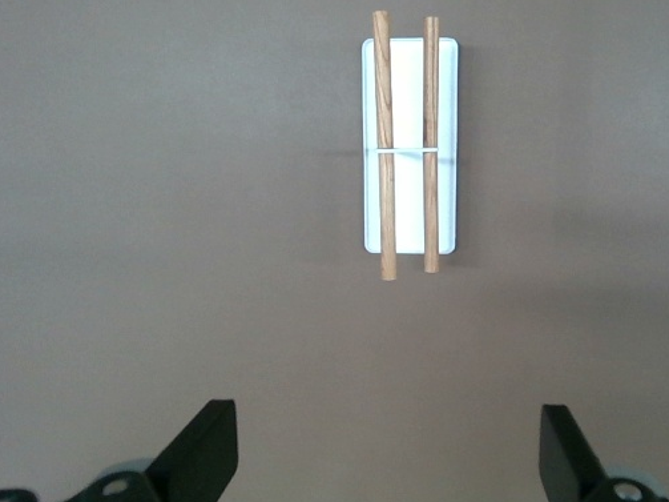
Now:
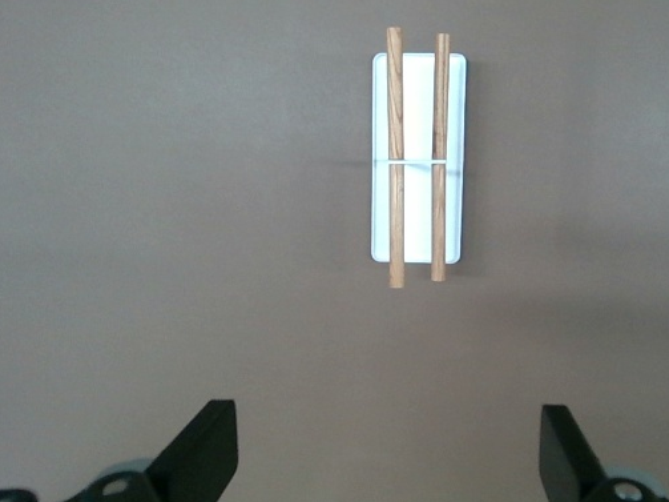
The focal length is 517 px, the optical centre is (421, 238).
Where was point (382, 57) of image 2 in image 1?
[370, 43]
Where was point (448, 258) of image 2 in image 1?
[442, 249]
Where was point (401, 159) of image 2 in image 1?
[390, 147]
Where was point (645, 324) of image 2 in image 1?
[645, 312]
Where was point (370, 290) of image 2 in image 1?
[364, 283]
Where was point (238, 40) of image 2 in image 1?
[223, 28]
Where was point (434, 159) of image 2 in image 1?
[425, 147]
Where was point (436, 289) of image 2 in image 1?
[430, 281]
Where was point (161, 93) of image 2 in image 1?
[146, 85]
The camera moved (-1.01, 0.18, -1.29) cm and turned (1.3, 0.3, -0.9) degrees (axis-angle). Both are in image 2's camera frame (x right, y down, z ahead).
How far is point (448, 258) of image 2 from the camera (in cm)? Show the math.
In image 1: (442, 249)
Lens distortion: small
With the camera's turn undone = (442, 249) rotated by (-1.3, -0.3, 0.9) degrees = (439, 261)
Shift in x = 439 - 448 = -9 px, too small to triangulate
Depth by eye: about 60.8 cm
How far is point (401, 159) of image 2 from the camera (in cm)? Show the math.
In image 1: (390, 147)
Lens distortion: small
With the camera's turn undone = (390, 147) rotated by (-1.3, -0.3, 0.9) degrees = (389, 159)
Shift in x = 389 - 401 = -12 px
Pixels from centre = 389 - 421 = -32 px
Depth = (focal length * move right - pixels from centre * move ahead) / shift = (517 * (-1.01) - (-32) * (-1.29)) / (-12) = (-522.17 - 41.28) / (-12) = -563.45 / (-12) = 47.0 cm
